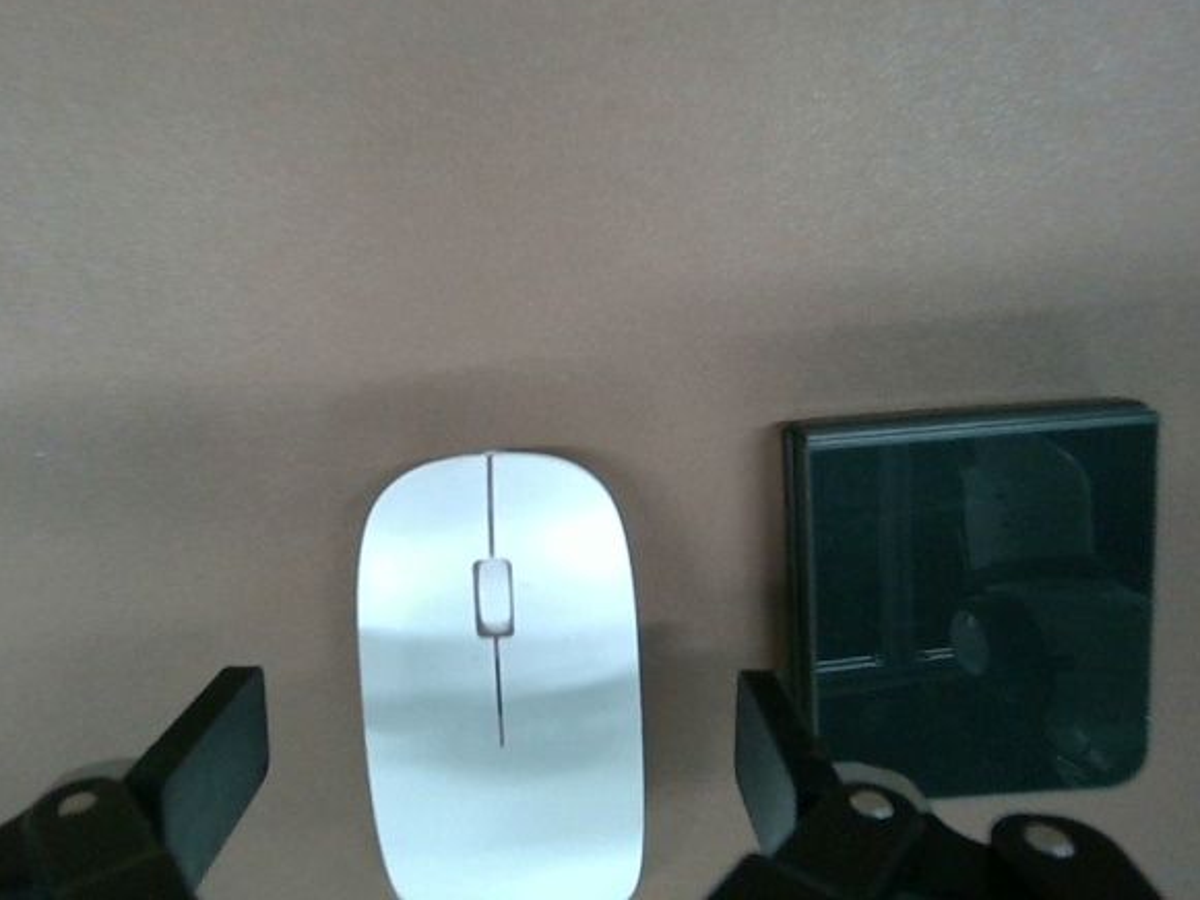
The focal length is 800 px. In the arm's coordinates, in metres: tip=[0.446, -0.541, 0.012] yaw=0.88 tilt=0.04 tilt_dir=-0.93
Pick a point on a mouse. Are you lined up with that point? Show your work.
Mouse: pixel (496, 595)
Where the gripper would land: (501, 715)
Gap right in the image ≈ 0.000 m
Gap up in the image ≈ 0.027 m
Image right, in the arm's axes = (cos(yaw), sin(yaw)) = (cos(0.88), sin(0.88)) = (0.637, 0.771)
Image up, in the arm's axes = (-sin(yaw), cos(yaw)) = (-0.771, 0.637)
Move = gap right × image right + gap up × image up = 0.000 × (0.637, 0.771) + 0.027 × (-0.771, 0.637) = (-0.021, 0.017) m
Goal = tip + move = (0.446, -0.541) + (-0.021, 0.017) = (0.425, -0.524) m
Distance to move = √((-0.021)² + 0.017²) = 0.027 m
Lined up (within 0.02 m)? 0.027 ≥ 0.02, so no
